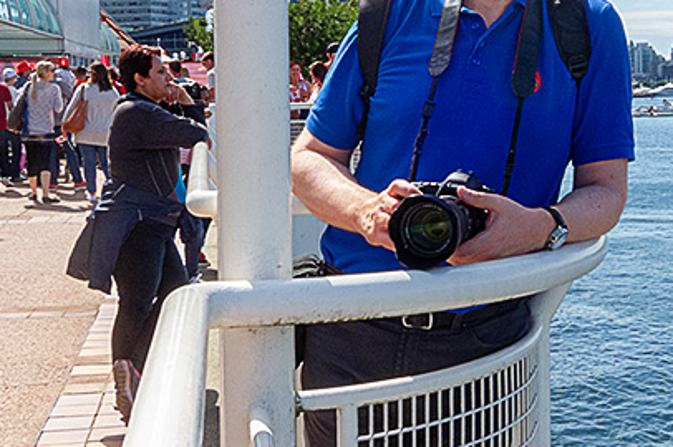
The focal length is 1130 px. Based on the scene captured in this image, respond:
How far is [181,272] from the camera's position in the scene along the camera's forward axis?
19.3 ft

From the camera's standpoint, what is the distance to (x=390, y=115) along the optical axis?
92.2 inches

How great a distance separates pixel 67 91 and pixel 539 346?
14731 mm

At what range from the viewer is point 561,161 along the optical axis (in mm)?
2358

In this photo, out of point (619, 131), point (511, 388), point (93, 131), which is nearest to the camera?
point (511, 388)

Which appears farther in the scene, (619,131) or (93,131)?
(93,131)

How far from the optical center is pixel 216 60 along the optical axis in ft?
6.83

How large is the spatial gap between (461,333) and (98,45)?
45.4m

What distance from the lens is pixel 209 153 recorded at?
4.77 m

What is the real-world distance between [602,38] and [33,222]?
11.6m

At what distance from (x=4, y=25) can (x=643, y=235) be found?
113 ft

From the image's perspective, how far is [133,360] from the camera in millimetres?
5597

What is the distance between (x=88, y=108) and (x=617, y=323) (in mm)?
25465

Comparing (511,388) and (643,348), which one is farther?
(643,348)

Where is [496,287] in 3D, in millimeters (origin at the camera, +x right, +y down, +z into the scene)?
(250, 100, 1761)

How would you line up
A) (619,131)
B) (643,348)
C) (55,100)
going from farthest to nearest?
1. (643,348)
2. (55,100)
3. (619,131)

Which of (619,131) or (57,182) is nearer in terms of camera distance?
(619,131)

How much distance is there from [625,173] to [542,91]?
12.4 inches

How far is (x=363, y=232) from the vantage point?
2.06 metres

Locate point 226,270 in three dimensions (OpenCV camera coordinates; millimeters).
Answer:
(-191, 83, 2039)

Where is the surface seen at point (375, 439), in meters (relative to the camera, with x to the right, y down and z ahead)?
(0.06, 0.33, 1.75)

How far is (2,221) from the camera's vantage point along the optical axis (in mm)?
13532

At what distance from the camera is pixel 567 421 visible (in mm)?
25300
